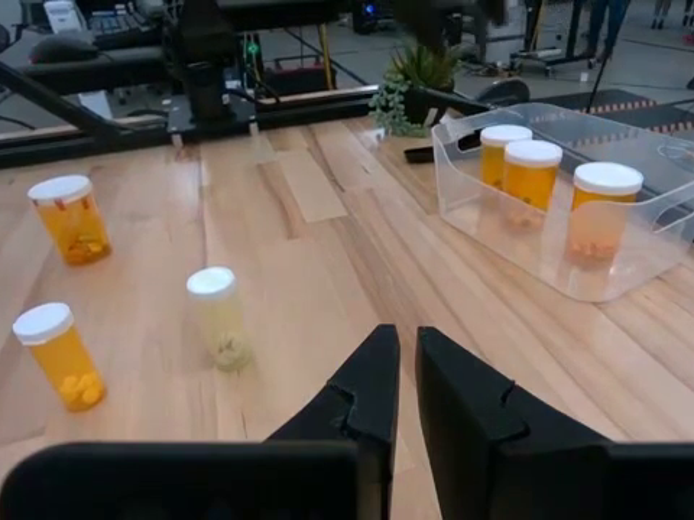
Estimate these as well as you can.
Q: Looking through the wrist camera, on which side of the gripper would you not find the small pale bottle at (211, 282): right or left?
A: right
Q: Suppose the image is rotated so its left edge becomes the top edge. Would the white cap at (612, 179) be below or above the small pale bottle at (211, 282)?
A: below
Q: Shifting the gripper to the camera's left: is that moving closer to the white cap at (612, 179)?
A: no
